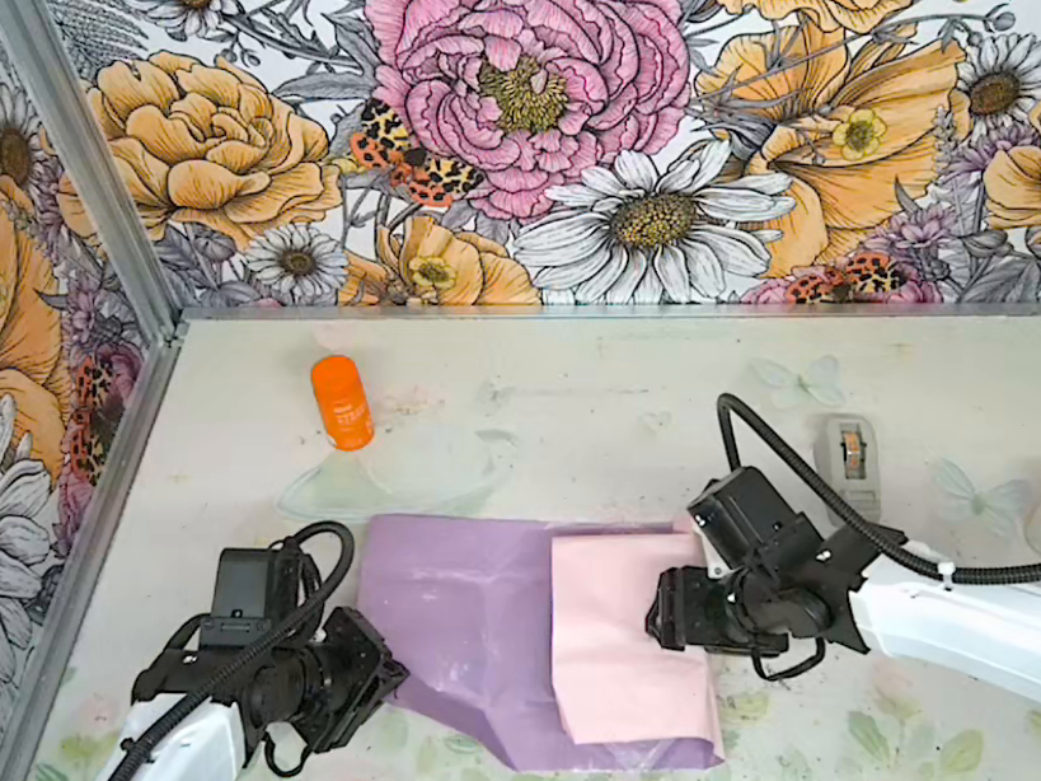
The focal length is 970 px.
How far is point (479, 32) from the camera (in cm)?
100.2
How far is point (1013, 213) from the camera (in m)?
1.186
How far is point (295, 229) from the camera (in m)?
1.193
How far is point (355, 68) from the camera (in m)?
1.030
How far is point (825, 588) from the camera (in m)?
0.636
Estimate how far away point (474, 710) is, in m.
0.903
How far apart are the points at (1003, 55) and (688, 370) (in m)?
0.487
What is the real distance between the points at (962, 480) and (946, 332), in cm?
24.4
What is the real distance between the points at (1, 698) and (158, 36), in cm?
68.0
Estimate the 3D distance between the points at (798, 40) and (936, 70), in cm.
15.5
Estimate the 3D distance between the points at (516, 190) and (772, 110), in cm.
30.7
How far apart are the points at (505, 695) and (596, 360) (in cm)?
45.2
